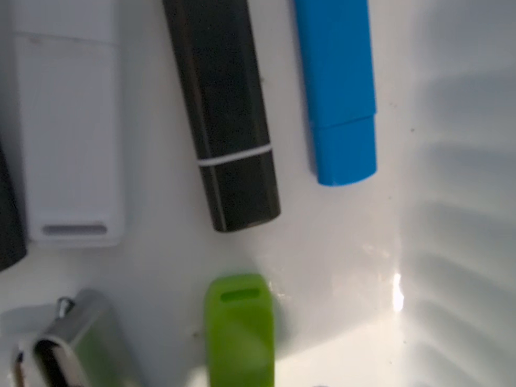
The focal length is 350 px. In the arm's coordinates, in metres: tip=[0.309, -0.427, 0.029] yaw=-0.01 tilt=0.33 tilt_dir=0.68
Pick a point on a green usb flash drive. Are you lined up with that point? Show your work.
Green usb flash drive: pixel (240, 346)
Going straight down, the gripper lands at: (253, 374)
Error right in the picture ≈ -0.003 m
Error up in the picture ≈ 0.009 m
Picture right, in the arm's axes = (cos(yaw), sin(yaw)) = (cos(-0.01), sin(-0.01)) = (1.000, -0.010)
Picture up, in the arm's axes = (-sin(yaw), cos(yaw)) = (0.010, 1.000)
Move = error right × picture right + error up × picture up = -0.003 × (1.000, -0.010) + 0.009 × (0.010, 1.000) = (-0.003, 0.009) m
Target = tip + move = (0.309, -0.427) + (-0.003, 0.009) = (0.306, -0.418) m
Length of the move = √((-0.003)² + 0.009²) = 0.009 m
Lined up (within 0.02 m)? 0.009 < 0.02, so yes
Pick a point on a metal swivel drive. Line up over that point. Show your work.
Metal swivel drive: pixel (82, 372)
Going straight down, the gripper lands at: (253, 374)
Error right in the picture ≈ -0.041 m
Error up in the picture ≈ 0.013 m
Picture right, in the arm's axes = (cos(yaw), sin(yaw)) = (cos(-0.01), sin(-0.01)) = (1.000, -0.010)
Picture up, in the arm's axes = (-sin(yaw), cos(yaw)) = (0.010, 1.000)
Move = error right × picture right + error up × picture up = -0.041 × (1.000, -0.010) + 0.013 × (0.010, 1.000) = (-0.041, 0.013) m
Target = tip + move = (0.309, -0.427) + (-0.041, 0.013) = (0.268, -0.414) m
Length of the move = √((-0.041)² + 0.013²) = 0.043 m
Lined up to begin with (within 0.02 m)? 0.043 ≥ 0.02, so no
